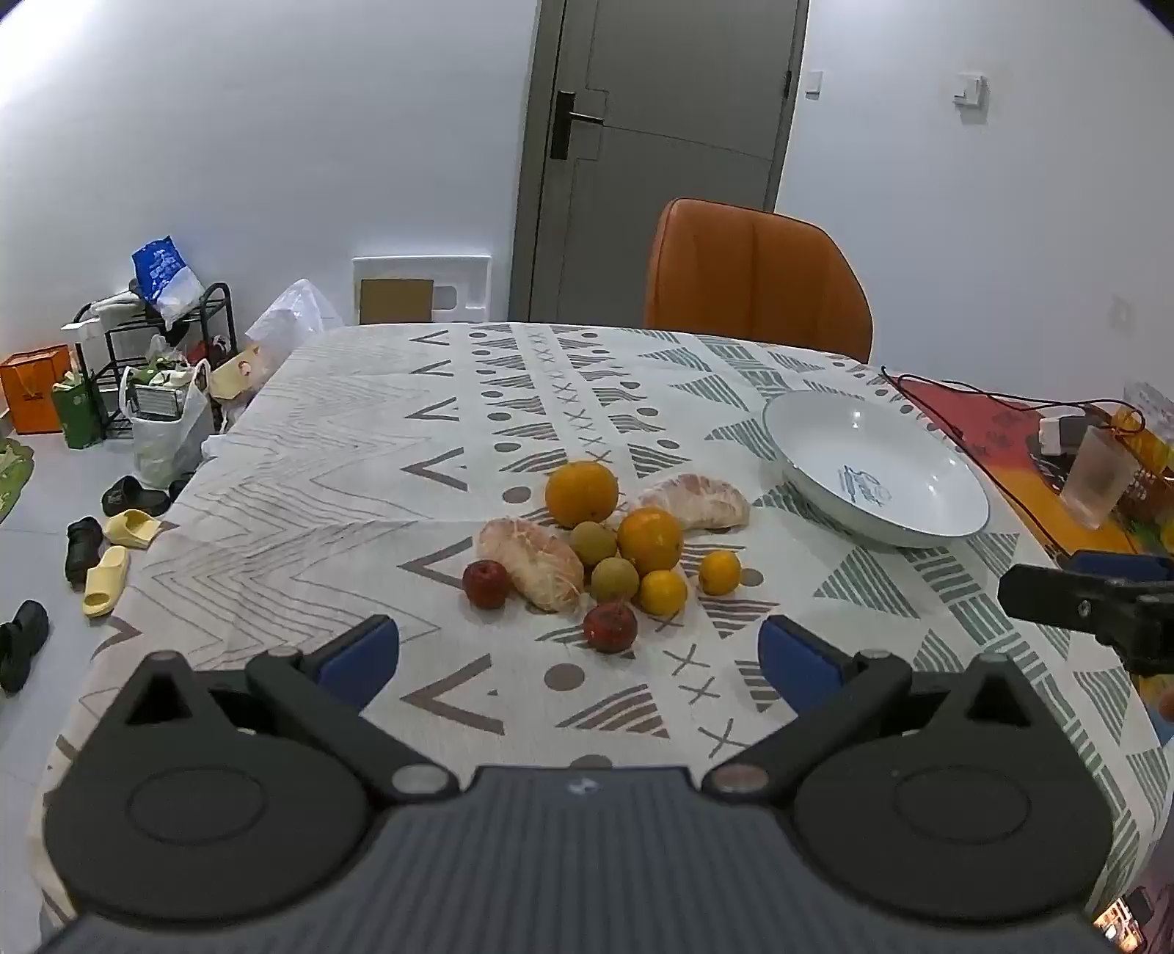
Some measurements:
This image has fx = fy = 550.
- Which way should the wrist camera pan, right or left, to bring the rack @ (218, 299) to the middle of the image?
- left
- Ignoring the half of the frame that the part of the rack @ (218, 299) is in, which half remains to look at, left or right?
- right
